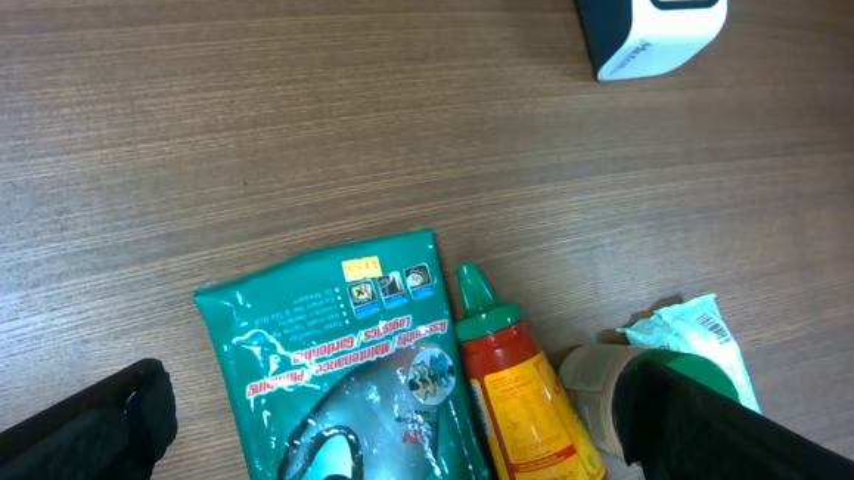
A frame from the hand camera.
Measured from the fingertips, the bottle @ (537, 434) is 8 in away.
